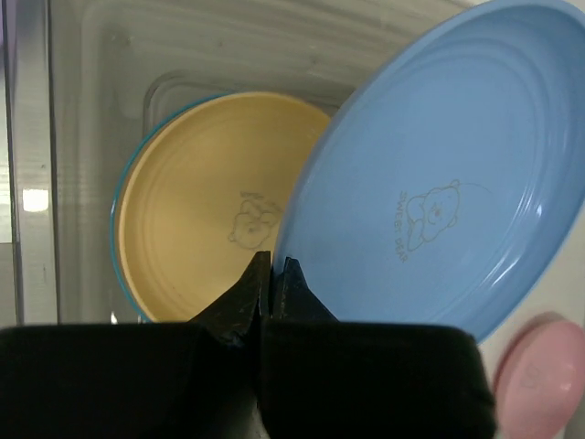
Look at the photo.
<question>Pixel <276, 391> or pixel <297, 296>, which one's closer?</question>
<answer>pixel <276, 391></answer>
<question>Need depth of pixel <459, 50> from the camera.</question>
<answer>14.4 cm</answer>
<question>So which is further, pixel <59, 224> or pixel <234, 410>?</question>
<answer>pixel <59, 224></answer>
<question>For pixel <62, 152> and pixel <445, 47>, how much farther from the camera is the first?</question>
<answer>10.0 cm</answer>
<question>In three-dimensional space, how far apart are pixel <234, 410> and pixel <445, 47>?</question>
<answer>14.5 cm</answer>
